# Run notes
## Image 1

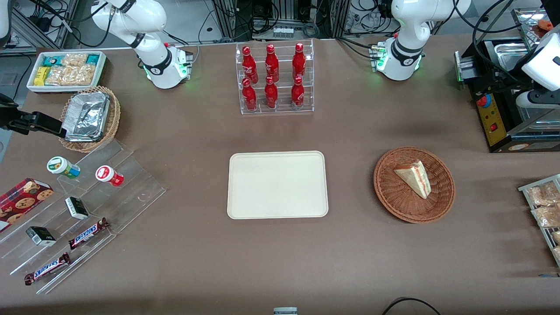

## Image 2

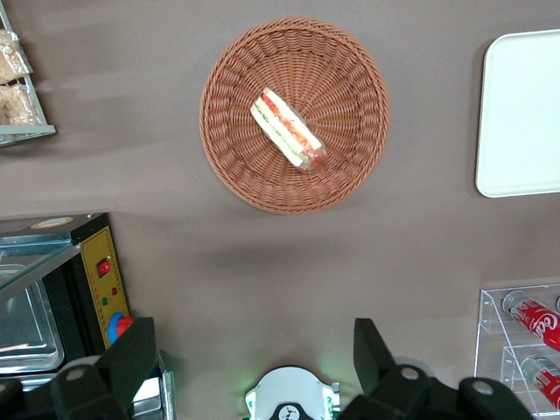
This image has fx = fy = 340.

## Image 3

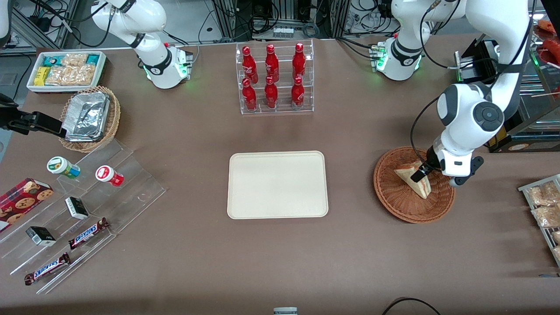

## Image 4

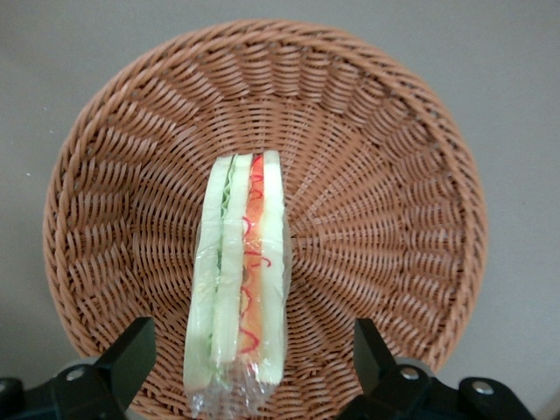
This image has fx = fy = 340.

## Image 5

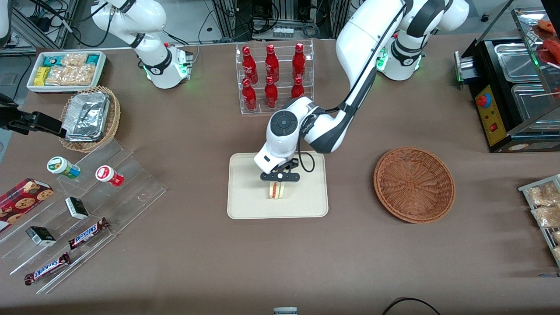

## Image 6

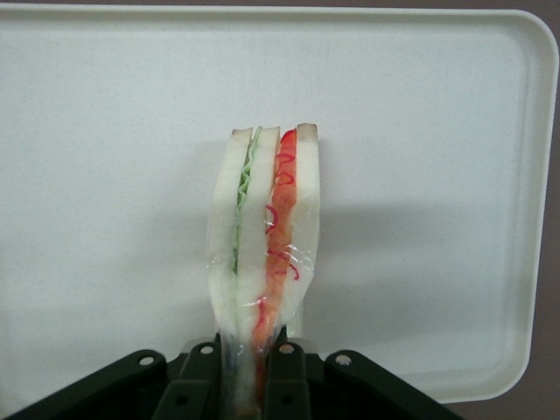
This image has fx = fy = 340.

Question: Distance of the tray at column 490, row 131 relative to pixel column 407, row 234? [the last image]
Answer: roughly 88 mm

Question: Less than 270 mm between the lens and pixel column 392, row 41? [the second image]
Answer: no

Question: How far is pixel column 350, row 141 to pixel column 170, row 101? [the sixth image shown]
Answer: roughly 115 mm

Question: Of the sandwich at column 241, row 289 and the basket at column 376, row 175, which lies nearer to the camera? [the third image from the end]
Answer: the sandwich

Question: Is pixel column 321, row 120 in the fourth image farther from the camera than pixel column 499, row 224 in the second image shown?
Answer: no

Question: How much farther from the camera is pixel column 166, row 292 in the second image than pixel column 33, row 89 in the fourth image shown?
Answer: 408 mm

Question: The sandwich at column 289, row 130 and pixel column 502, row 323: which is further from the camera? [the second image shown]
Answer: pixel column 502, row 323

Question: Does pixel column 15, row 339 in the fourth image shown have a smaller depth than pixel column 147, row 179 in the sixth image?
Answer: no

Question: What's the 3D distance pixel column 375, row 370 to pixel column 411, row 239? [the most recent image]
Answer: roughly 145 mm

